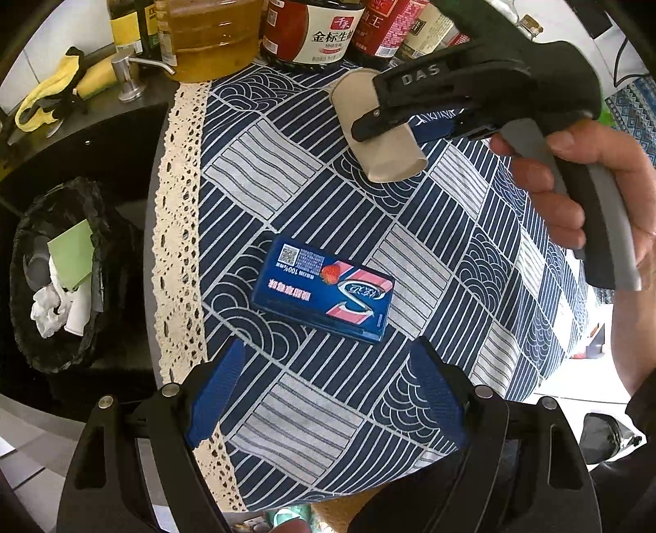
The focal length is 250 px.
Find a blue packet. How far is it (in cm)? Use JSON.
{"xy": [304, 283], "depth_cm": 15.8}
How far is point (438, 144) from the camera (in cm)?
24.5
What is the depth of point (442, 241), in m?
0.22
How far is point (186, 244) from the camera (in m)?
0.16
